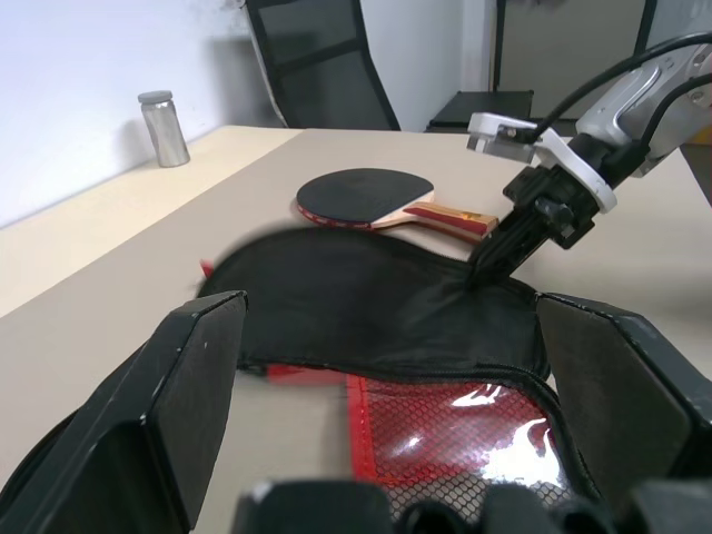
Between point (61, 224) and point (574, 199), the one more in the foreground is point (574, 199).
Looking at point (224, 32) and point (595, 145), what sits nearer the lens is point (595, 145).
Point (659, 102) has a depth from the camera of 28 cm.
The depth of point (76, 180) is 66 cm.
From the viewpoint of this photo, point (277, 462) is 25 cm away.
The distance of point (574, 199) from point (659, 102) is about 8 cm.
